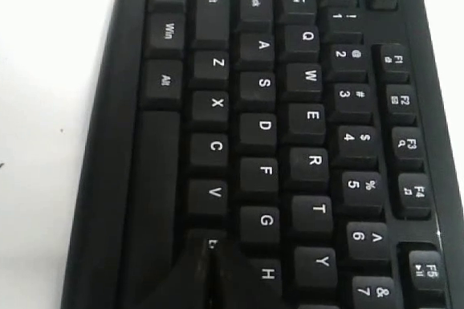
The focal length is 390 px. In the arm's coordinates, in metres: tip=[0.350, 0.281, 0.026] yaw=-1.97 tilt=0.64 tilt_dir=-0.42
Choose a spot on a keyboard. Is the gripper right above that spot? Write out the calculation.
Keyboard: at (263, 129)
Spot straight below the gripper: (209, 287)
Error right in the image: about 0.020 m
Error up in the image: about 0.060 m
Image right, in the arm's axes = (cos(yaw), sin(yaw)) = (cos(-1.97), sin(-1.97)) = (-0.389, -0.921)
Image up, in the arm's axes = (-sin(yaw), cos(yaw)) = (0.921, -0.389)
Move = error right * image right + error up * image up = 0.020 * (-0.389, -0.921) + 0.060 * (0.921, -0.389) = (0.047, -0.042) m
Goal = tip + move = (0.350, 0.281) + (0.047, -0.042) = (0.397, 0.239) m
Distance to move = sqrt(0.047^2 + (-0.042)^2) = 0.063 m
Lined up (within 0.02 m)? 0.063 >= 0.02, so no
